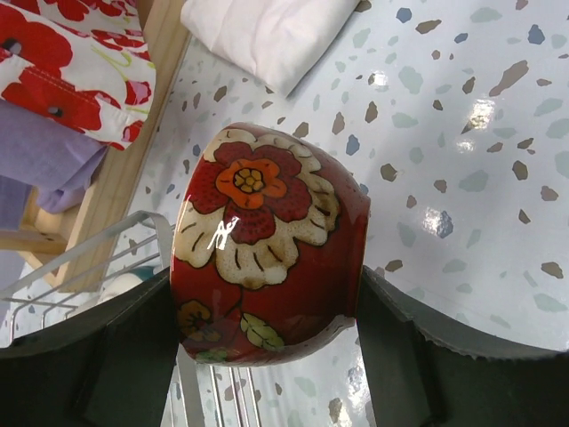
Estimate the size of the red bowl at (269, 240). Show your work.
True size ≈ 9.0 cm
Edge pixels: (253, 365), (284, 134)
Size in pixels = sqrt((284 - 253)^2 + (365 - 134)^2) = 233 px
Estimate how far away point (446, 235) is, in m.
0.252
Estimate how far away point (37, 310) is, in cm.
53.3
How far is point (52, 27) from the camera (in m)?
0.239
